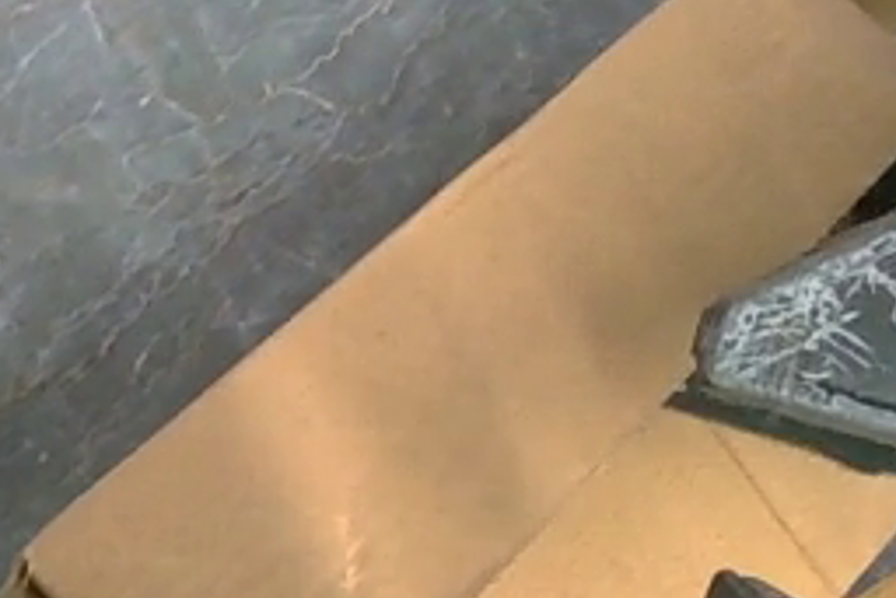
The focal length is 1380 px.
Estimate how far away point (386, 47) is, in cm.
32.8
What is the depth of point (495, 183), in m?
0.227
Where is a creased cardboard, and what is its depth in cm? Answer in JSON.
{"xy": [292, 540], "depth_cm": 19.7}
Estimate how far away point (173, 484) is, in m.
0.195
